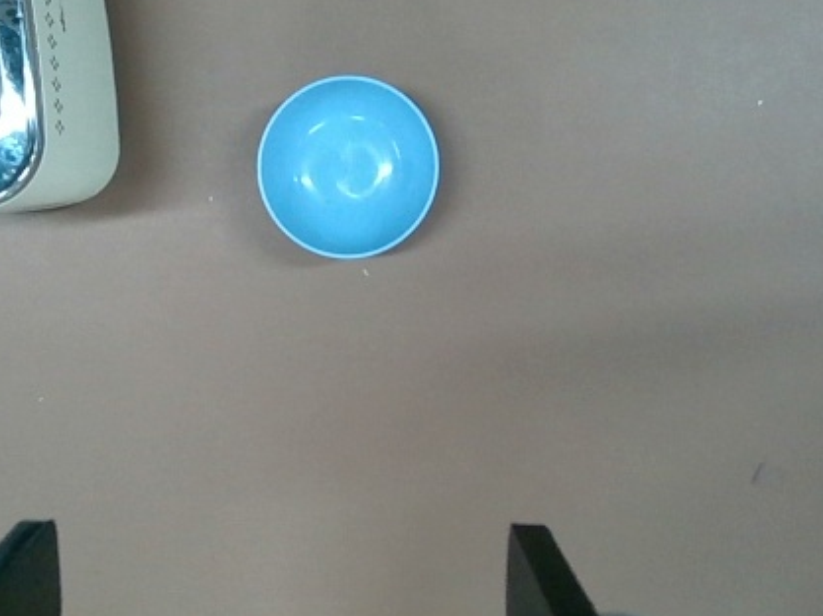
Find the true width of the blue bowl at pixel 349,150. I'd say 14 centimetres.
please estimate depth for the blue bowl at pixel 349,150 It's about 60 centimetres away.
